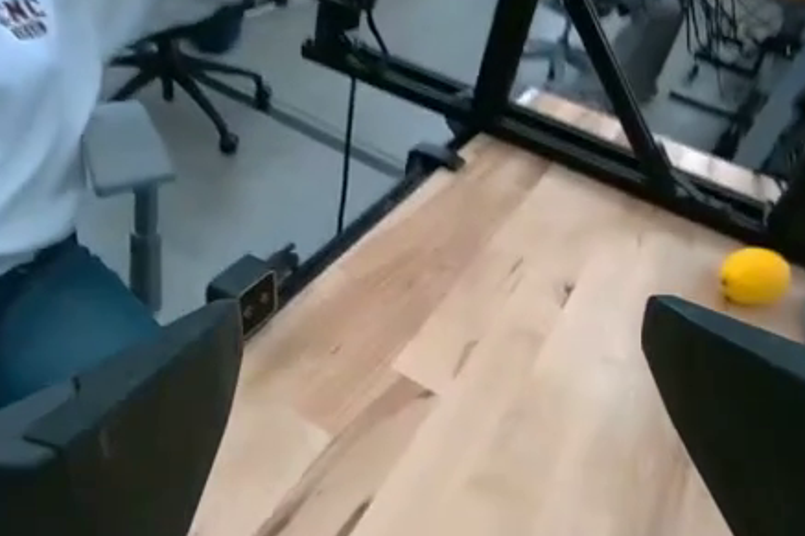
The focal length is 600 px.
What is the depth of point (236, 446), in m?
0.370
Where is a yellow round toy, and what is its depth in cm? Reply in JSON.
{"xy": [756, 273], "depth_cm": 54.2}
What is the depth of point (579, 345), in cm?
48.6
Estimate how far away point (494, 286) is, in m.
0.525
